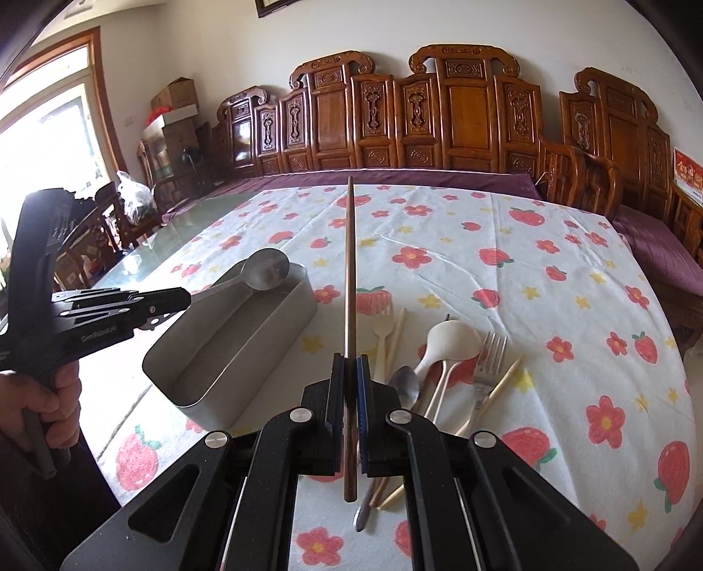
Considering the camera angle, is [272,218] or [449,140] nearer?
[272,218]

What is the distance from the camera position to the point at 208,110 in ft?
4.977

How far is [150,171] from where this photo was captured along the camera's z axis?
1.412 meters

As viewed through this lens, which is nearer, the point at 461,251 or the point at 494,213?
the point at 461,251

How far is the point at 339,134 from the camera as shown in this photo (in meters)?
1.240

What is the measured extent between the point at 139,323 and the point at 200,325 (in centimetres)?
16.2

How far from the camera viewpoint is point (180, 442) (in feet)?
0.679

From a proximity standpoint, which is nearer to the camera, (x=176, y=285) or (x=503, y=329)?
(x=503, y=329)

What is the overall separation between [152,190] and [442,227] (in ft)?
5.797

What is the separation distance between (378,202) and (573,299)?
0.434 metres

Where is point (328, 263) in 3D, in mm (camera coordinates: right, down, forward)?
(-33, -49, 405)

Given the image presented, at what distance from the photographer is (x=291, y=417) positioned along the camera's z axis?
7.6 cm

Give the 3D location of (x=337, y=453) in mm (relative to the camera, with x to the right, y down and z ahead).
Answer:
(-4, 46, 69)

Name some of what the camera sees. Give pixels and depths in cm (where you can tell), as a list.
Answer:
- spoon [266, 270]
- long brown wooden chopstick [350, 264]: 15.4 cm
- tray [281, 316]: 26.6 cm

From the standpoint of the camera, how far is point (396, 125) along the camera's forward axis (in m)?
1.089

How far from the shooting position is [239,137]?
1521 millimetres

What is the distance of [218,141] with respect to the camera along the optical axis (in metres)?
1.607

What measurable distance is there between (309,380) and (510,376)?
193 mm
